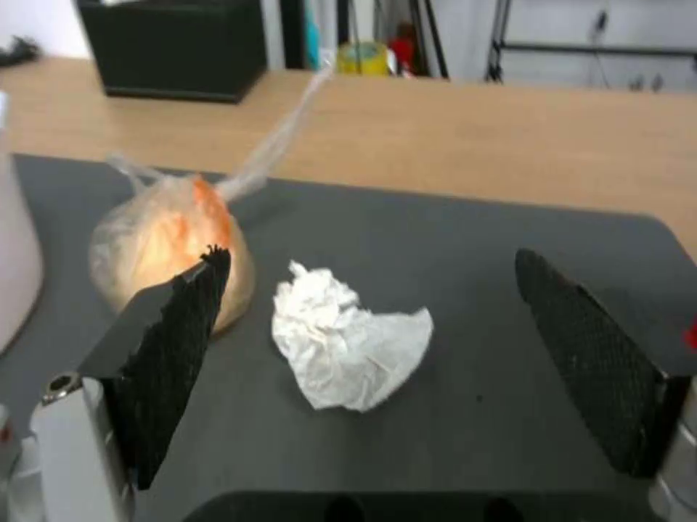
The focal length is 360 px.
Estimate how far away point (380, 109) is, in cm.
46.8
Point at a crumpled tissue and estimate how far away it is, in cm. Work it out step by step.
Location: (348, 347)
Edge pixels: (271, 319), (411, 374)
Apparent size = √((411 - 271)² + (374 - 319)²) = 150 px
Real size ≈ 8.6 cm
Distance from the camera = focal length × real size / apparent size = 360 × 8.6 / 150 = 20.6 cm
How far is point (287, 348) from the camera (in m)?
0.209
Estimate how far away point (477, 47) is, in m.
2.489
